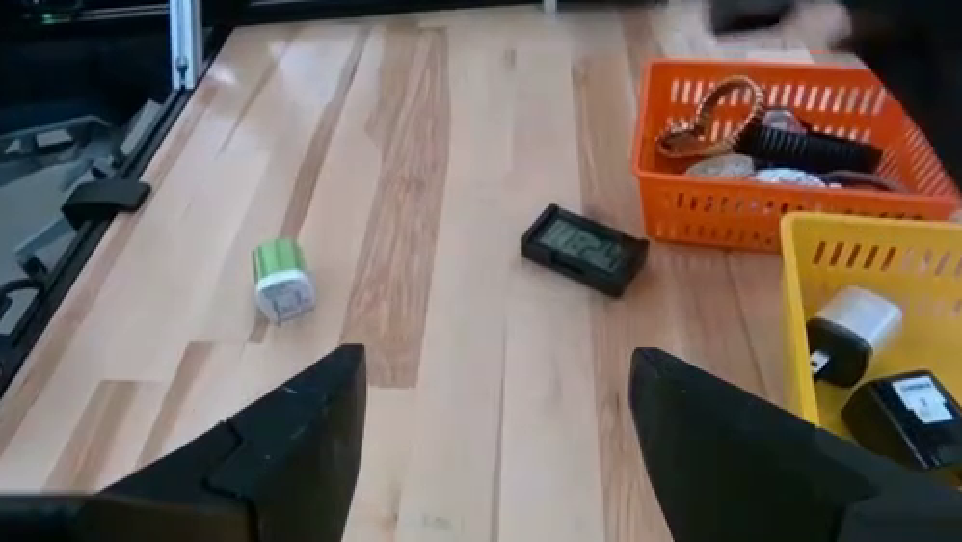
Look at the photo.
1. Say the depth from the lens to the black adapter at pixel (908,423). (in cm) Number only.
24
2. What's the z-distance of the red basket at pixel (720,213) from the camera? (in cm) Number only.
32
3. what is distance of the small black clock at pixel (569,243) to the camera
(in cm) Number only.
35
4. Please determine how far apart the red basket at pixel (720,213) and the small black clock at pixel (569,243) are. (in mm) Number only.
79
